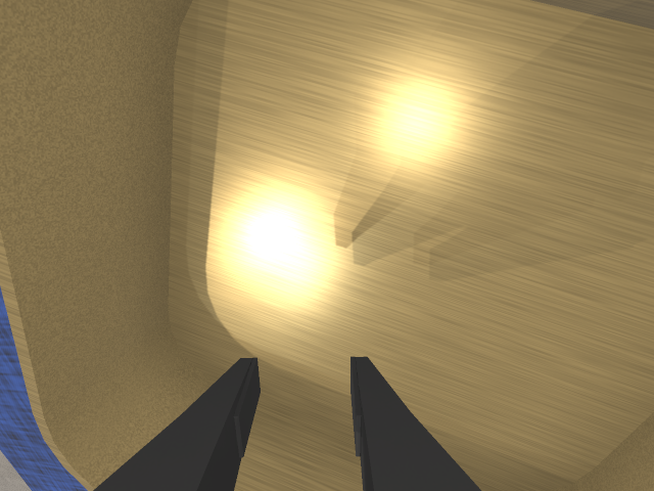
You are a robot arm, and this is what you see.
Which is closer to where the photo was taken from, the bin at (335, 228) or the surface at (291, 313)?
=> the bin at (335, 228)
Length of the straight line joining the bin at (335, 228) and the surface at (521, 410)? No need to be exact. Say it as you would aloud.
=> thirteen centimetres
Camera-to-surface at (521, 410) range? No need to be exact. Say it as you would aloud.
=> seventeen centimetres
